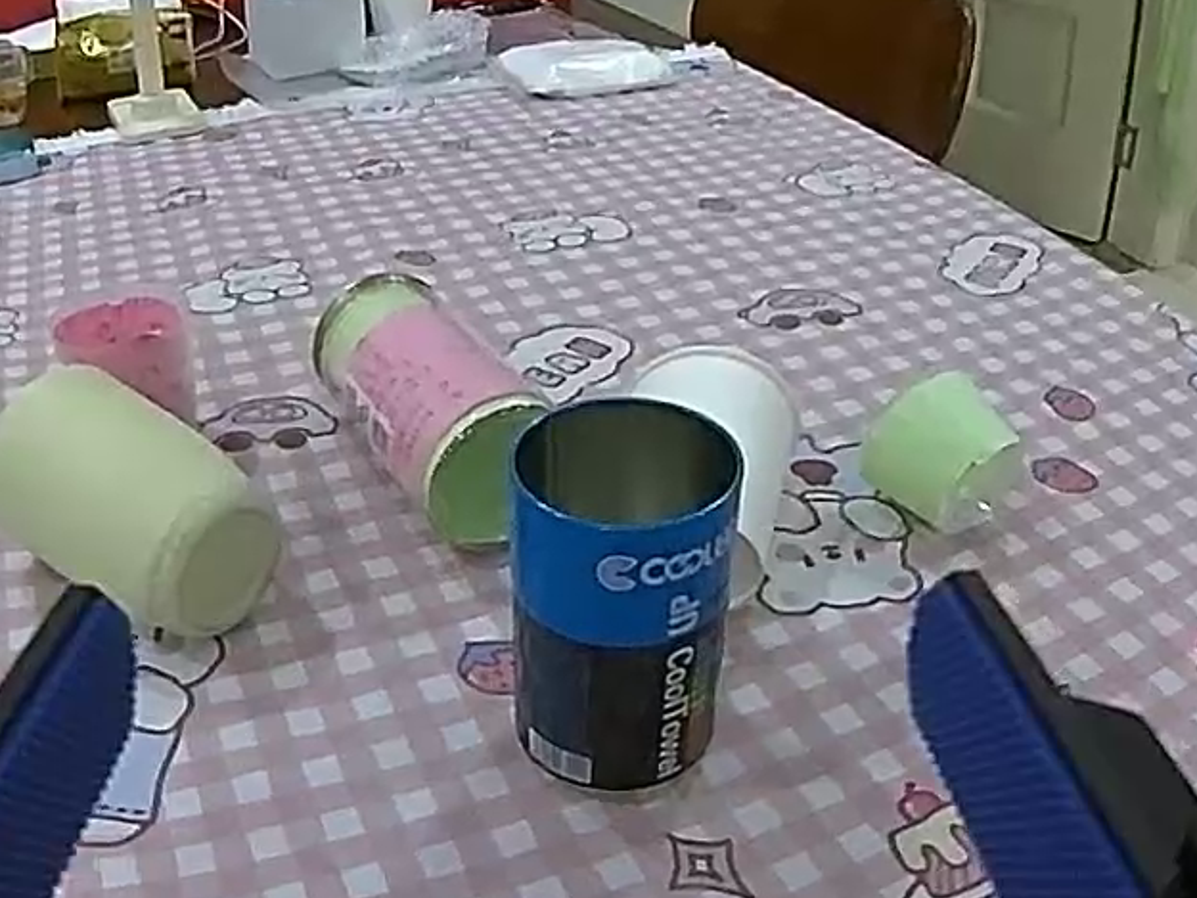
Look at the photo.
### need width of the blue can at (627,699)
About 6 cm.

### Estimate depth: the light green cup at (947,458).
Close to 44 cm.

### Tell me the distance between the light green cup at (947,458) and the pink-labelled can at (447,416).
Close to 20 cm.

